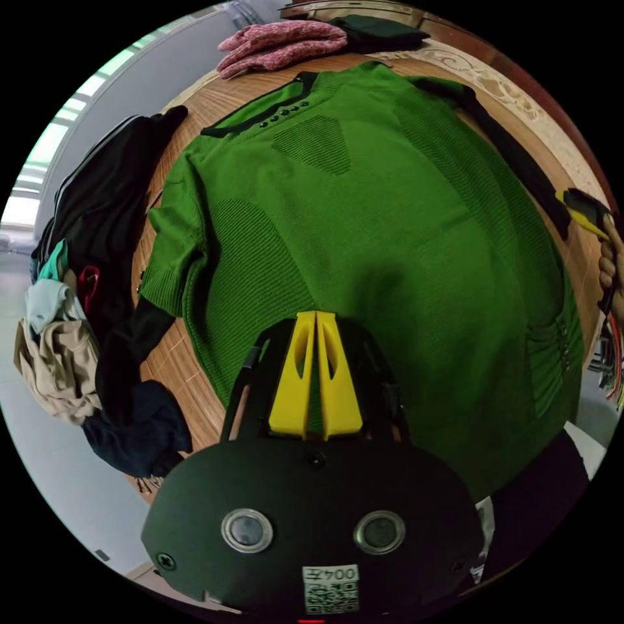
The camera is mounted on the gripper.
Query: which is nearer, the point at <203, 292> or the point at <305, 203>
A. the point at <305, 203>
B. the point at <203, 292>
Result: A
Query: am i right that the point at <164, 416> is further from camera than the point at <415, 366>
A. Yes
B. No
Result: A
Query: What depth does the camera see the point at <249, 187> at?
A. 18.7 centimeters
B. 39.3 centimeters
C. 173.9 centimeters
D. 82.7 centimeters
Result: A
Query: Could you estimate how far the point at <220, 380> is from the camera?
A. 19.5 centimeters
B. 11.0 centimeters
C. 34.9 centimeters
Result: A
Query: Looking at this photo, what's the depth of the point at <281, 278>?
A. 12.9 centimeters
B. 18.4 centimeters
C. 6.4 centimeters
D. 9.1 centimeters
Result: B
